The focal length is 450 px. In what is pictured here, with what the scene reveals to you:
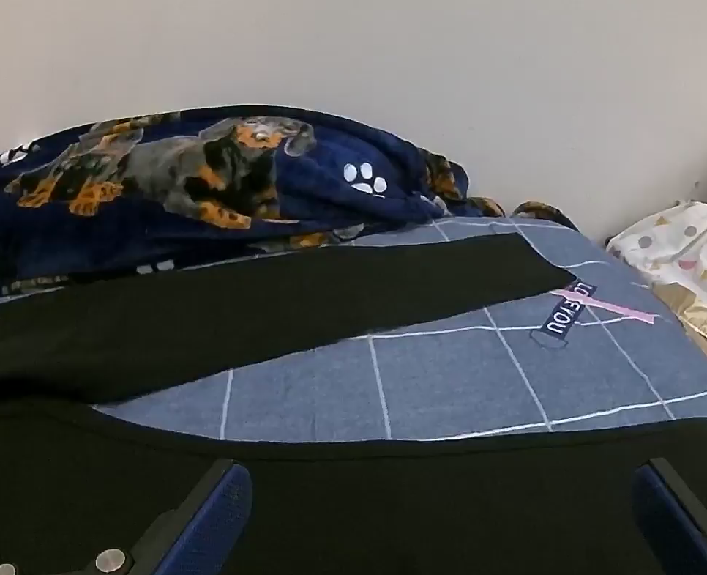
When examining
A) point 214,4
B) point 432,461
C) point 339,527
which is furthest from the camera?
point 214,4

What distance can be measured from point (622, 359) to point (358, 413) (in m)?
0.259

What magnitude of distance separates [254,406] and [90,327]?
204 mm

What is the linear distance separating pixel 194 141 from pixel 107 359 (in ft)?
0.965

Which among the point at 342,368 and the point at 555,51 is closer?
the point at 342,368

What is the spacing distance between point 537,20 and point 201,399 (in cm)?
70.2

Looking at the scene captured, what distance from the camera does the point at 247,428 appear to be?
0.318 meters

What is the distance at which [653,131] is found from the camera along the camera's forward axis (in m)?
0.702

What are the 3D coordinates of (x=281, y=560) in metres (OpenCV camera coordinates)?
(-0.049, 0.155, 0.225)

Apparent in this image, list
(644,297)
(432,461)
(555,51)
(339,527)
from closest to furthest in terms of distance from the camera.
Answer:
(339,527), (432,461), (644,297), (555,51)

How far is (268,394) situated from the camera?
349 mm

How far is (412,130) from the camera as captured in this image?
2.189 feet

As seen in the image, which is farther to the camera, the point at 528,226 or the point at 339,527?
the point at 528,226

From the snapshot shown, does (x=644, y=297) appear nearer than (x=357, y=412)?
No

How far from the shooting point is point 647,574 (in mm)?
192

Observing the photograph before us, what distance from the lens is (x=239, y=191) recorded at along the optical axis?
50.9 cm

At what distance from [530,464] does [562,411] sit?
0.218 ft

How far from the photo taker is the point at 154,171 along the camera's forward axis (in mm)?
491

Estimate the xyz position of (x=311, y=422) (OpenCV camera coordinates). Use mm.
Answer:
(-33, 98, 323)

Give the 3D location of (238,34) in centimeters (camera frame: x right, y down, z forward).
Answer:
(-17.7, -35.7, 55.7)

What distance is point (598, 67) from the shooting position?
25.03 inches

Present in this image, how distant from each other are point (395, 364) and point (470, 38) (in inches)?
20.42

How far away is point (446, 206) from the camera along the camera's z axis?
67.4cm
